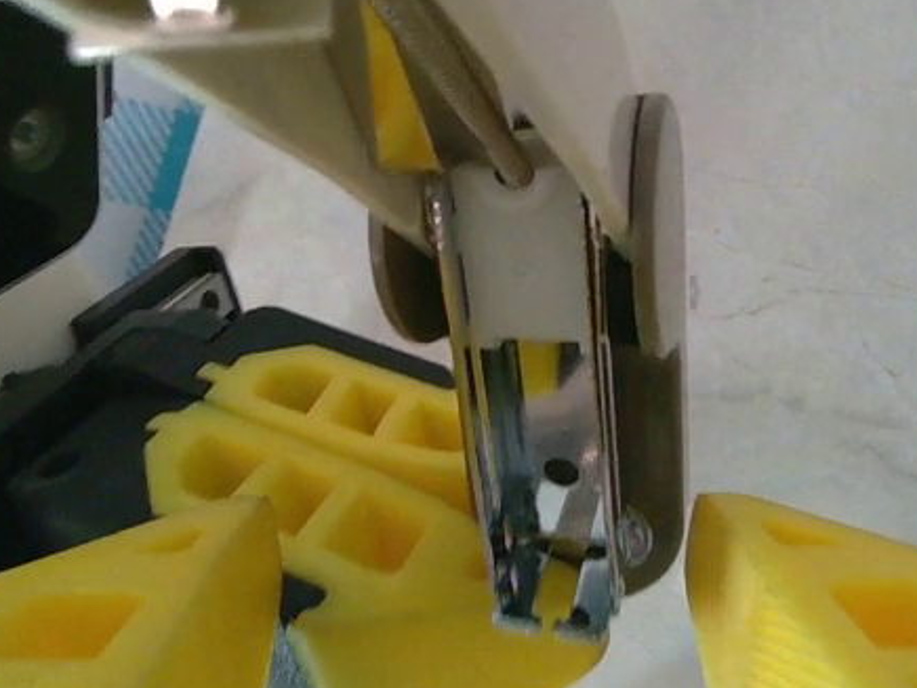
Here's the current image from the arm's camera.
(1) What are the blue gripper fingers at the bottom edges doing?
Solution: They're yellow, not blue, and are spread apart.
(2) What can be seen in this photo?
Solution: An open stapler, yellow gripper fingers, black and yellow mechanical parts, a patch of blue-and-white pattern, and a pale surface.
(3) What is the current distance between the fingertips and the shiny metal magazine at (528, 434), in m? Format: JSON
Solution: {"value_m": 0.013}
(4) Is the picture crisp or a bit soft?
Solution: A bit soft and grainy.
